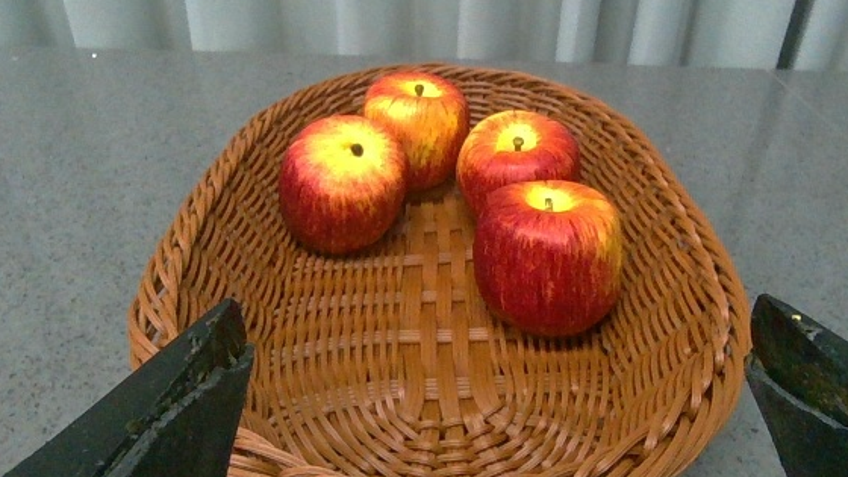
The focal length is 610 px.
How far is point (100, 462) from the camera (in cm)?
6.4
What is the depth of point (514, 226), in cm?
25.8
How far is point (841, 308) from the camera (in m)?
0.323
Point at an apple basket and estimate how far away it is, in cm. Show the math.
Location: (405, 412)
Edge pixels: (135, 297), (745, 297)
Span in the image = 745 − 135 = 610 px
Real span ≈ 23.1 cm
Depth = focal length × real span ÷ span in the image = 610 × 23.1 ÷ 610 = 23.1 cm
